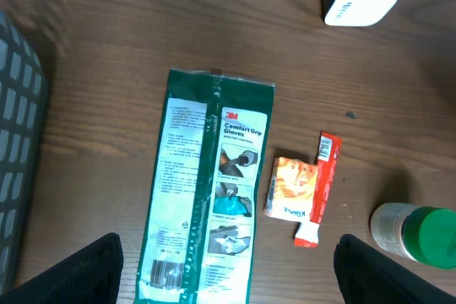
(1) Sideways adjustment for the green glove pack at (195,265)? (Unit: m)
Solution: 0.036 m to the left
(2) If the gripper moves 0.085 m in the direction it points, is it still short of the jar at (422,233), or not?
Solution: yes
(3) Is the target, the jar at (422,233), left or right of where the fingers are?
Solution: right
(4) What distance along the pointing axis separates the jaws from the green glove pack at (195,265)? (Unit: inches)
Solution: 6.3 in
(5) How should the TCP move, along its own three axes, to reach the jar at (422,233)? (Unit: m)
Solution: 0.214 m to the right / 0.138 m down / 0.157 m forward
